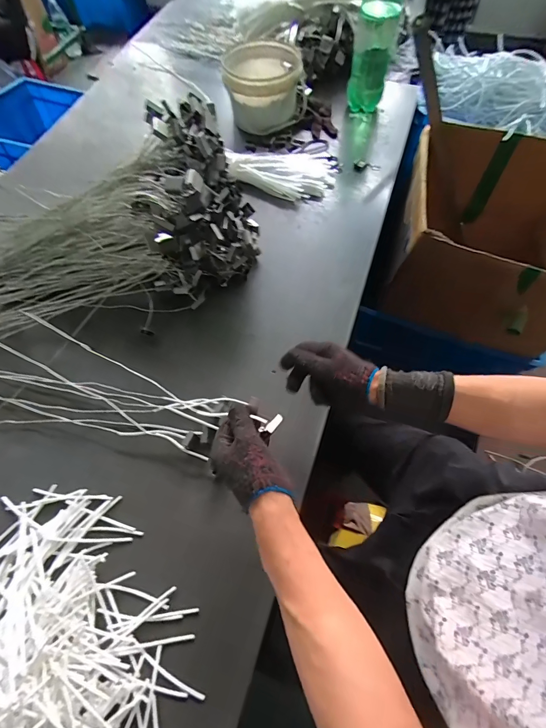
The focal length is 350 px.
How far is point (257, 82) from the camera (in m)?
0.889
